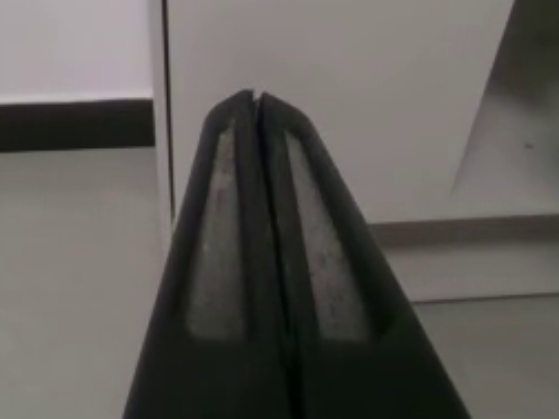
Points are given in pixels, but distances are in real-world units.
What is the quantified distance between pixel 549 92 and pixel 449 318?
265 mm

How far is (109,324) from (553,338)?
1.467ft

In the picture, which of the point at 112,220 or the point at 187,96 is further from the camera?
the point at 112,220

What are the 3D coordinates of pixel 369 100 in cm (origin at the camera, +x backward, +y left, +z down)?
(-56.2, -6.7, -8.3)

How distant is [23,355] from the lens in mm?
704

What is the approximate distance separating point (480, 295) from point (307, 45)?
38.9 centimetres

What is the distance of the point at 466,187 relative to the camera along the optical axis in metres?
0.707

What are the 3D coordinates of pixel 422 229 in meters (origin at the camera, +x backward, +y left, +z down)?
(-0.808, -0.150, 0.020)

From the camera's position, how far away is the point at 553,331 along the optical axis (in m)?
0.785

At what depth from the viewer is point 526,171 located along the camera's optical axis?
73.1cm

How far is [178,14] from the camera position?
1.543 feet

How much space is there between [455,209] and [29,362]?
1.406ft

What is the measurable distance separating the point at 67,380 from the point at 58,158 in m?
0.296

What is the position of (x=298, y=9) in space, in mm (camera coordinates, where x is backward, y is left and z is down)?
(-489, -12, -135)

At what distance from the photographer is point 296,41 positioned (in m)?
0.508

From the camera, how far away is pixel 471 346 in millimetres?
763

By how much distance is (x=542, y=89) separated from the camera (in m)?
0.811

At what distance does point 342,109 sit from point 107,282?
34.5 cm

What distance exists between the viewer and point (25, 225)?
80.8cm

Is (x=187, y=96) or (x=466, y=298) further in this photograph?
(x=466, y=298)
